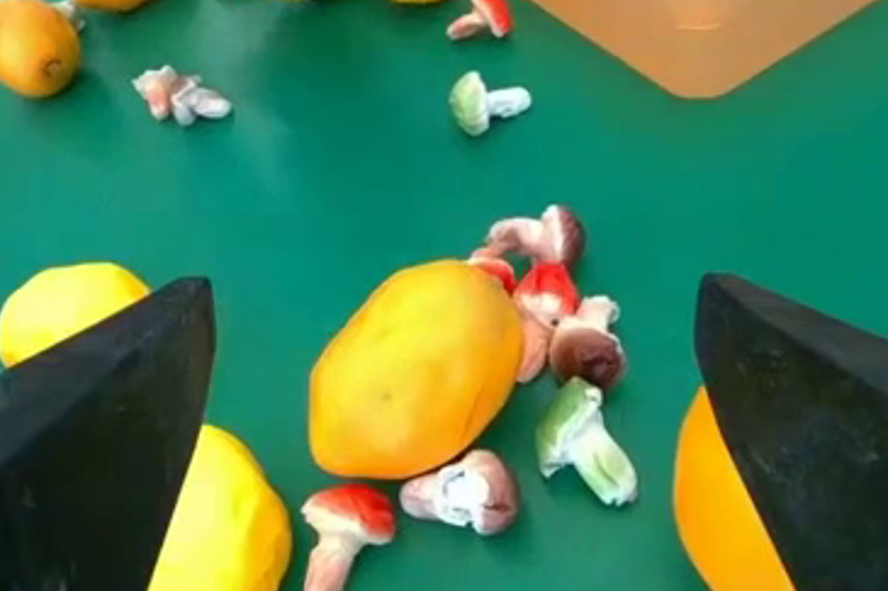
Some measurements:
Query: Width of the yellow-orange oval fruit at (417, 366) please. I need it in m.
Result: around 0.051 m
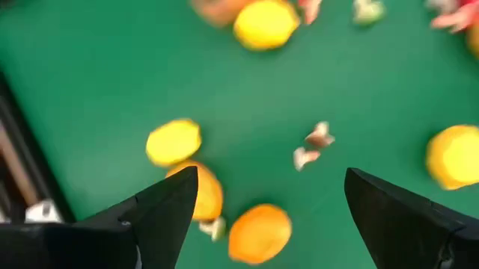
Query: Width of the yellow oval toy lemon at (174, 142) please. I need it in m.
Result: around 0.065 m
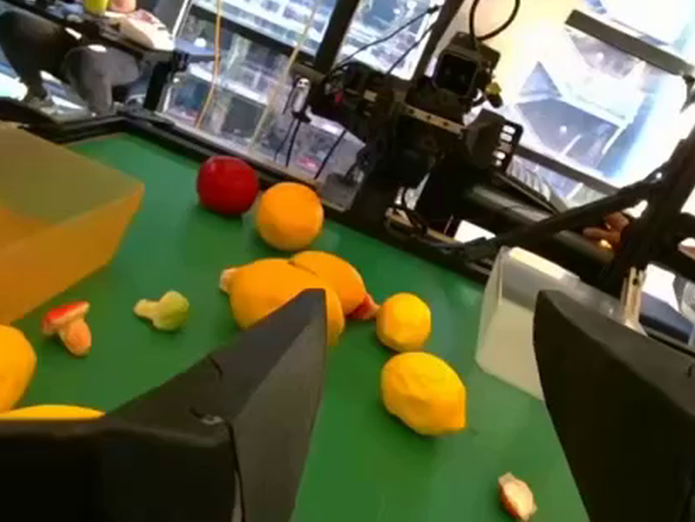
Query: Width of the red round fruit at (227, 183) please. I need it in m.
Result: around 0.065 m
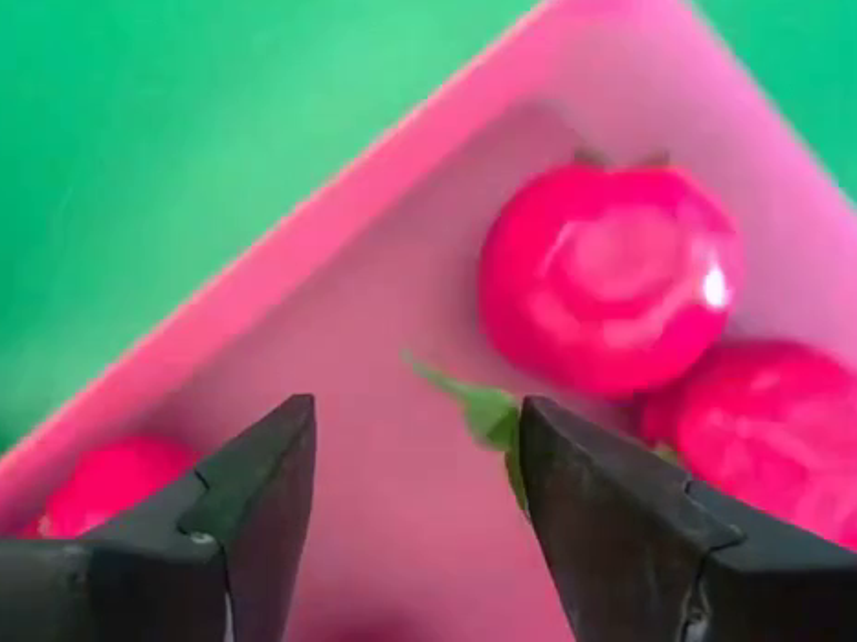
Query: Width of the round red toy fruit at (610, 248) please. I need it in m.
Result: around 0.070 m
